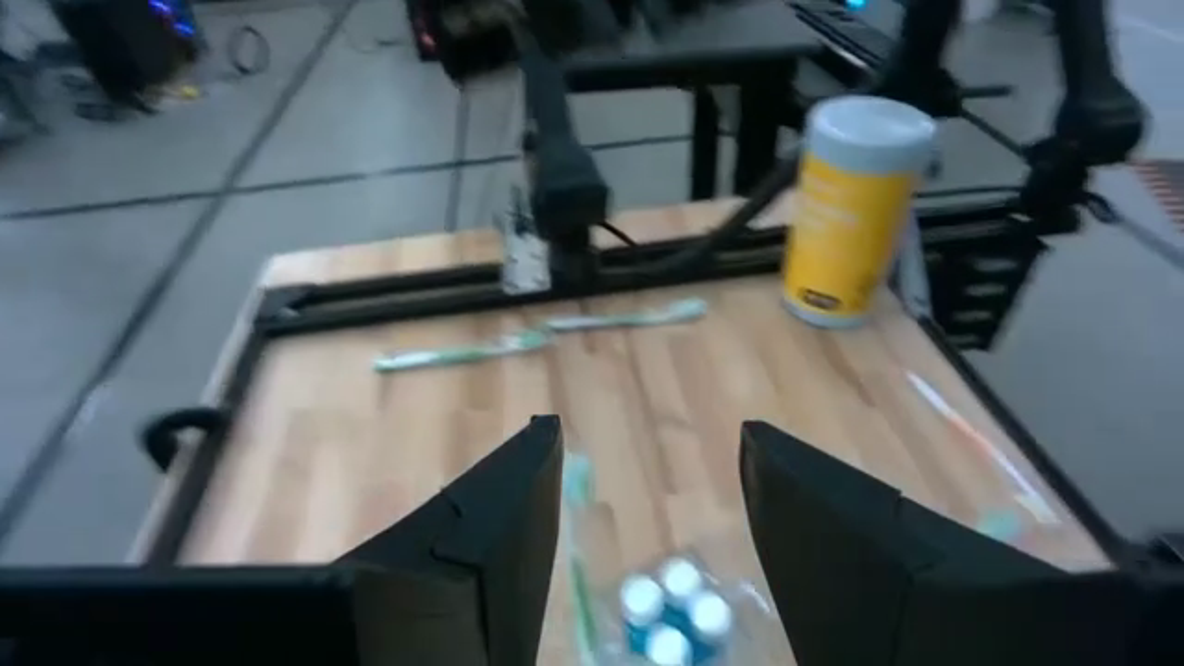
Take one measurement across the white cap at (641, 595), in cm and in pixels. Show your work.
Physical size ≈ 2.5 cm
Endpoints: (641, 576), (641, 622)
Apparent size = 622 - 576 = 46 px
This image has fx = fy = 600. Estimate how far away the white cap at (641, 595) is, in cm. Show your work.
Depth = focal length * physical size / apparent size = 600 * 2.5 / 46 = 32.6 cm
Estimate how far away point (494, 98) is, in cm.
351.9
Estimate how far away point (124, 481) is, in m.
1.616
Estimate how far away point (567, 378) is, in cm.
62.1
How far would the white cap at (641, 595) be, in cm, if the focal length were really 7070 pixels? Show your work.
Depth = focal length * physical size / apparent size = 7070 * 2.5 / 46 = 384.2 cm
